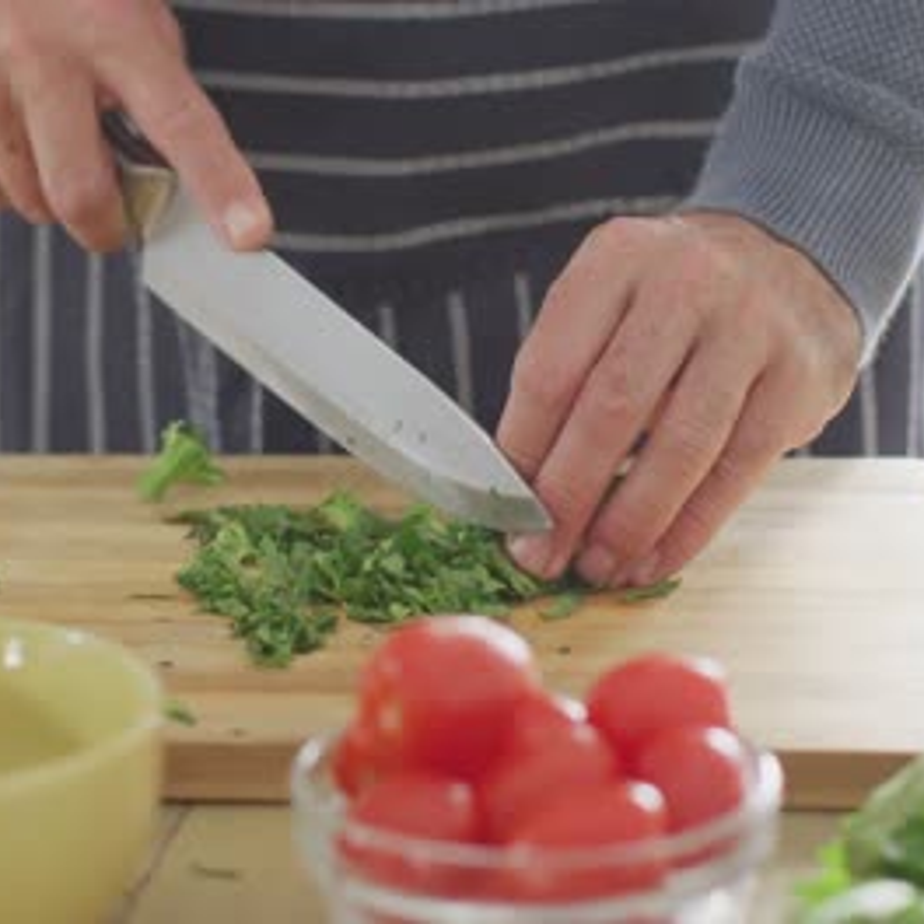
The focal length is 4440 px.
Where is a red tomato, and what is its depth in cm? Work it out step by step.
Pixel: (446, 691)
Endpoints: (376, 740), (523, 642)
Span in pixels = sqrt((523 - 376)**2 + (740 - 642)**2) = 177 px
Physical span ~ 4.9 cm
Distance = focal length * physical span / span in pixels = 4440 * 4.9 / 177 = 122.9 cm
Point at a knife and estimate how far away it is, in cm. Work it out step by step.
Pixel: (316, 355)
Endpoints: (106, 131), (544, 530)
Span in pixels = sqrt((544 - 106)**2 + (530 - 131)**2) = 592 px
Physical span ~ 21.0 cm
Distance = focal length * physical span / span in pixels = 4440 * 21.0 / 592 = 157.5 cm
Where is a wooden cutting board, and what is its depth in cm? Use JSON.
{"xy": [113, 575], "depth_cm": 159.8}
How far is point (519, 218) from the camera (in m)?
1.790
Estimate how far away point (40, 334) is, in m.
1.906
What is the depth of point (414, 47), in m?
1.757
